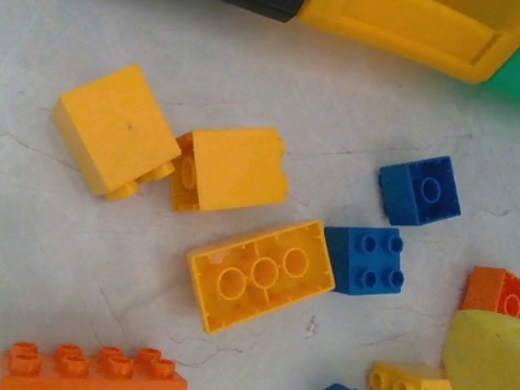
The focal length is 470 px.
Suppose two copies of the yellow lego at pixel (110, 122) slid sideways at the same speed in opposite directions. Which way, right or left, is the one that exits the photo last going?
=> Right
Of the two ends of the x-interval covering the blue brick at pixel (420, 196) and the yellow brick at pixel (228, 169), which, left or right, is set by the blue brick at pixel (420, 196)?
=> Right
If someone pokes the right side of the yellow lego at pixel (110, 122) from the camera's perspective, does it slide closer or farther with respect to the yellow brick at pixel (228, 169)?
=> Farther
